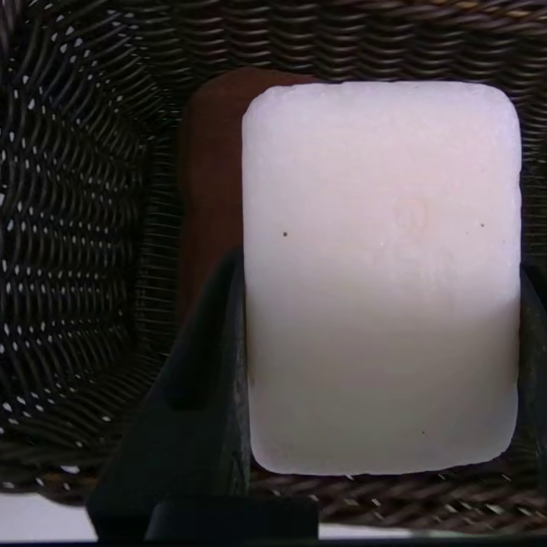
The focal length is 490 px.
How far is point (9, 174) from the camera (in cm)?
18.3
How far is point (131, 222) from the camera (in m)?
0.259
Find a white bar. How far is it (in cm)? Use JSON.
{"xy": [378, 273], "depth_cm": 10.8}
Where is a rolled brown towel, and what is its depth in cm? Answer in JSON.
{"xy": [210, 175], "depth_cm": 25.3}
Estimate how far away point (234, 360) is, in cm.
9.4
